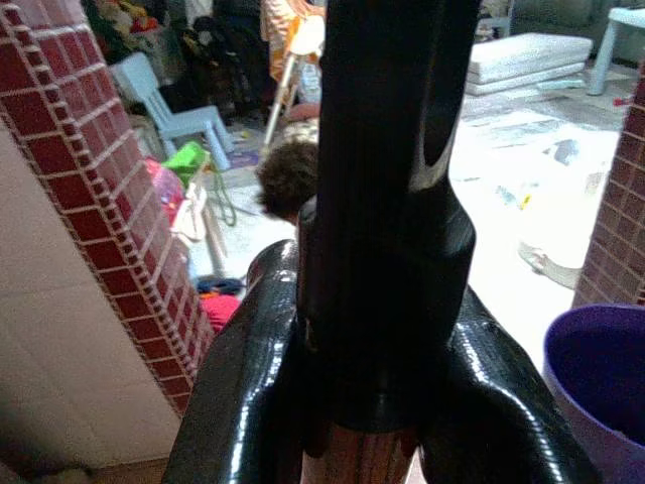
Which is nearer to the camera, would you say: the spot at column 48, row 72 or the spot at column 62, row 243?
spot at column 48, row 72
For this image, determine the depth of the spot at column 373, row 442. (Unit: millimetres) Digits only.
67
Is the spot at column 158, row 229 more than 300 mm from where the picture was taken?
Yes.
